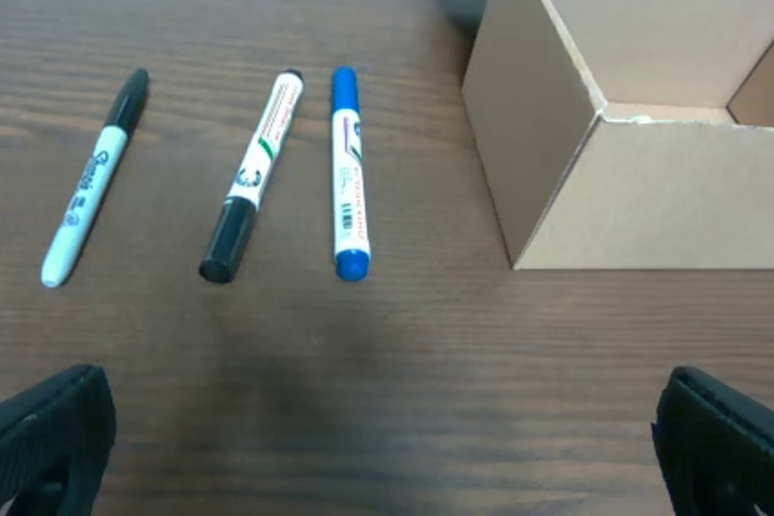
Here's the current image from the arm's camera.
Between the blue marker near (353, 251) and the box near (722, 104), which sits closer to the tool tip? blue marker
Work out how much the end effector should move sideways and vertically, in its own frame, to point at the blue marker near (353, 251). left: 11 mm, then down: 65 mm
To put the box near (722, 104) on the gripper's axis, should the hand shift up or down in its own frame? down
